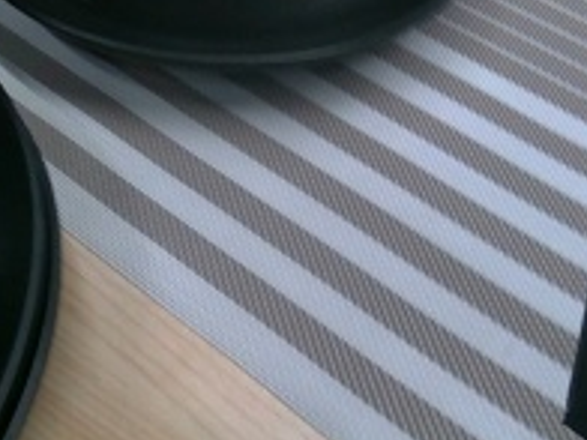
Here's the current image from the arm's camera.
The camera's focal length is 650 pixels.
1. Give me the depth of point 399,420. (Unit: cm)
18.0
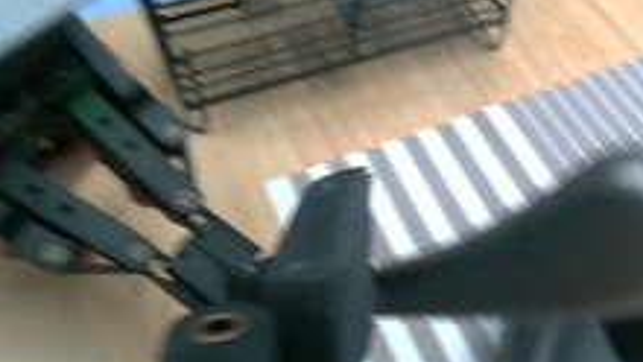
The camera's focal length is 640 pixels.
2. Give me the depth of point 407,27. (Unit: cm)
42.3
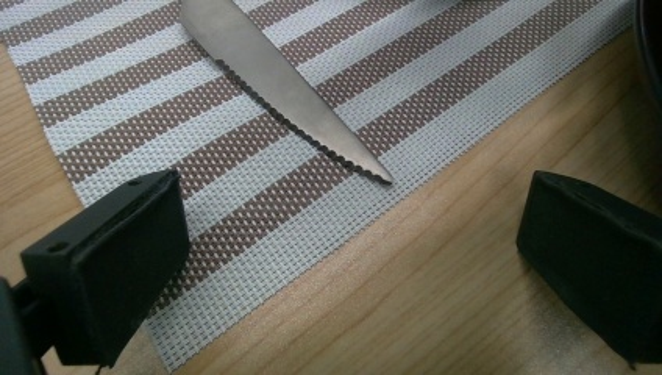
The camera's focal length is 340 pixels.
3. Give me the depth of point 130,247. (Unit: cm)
6.1
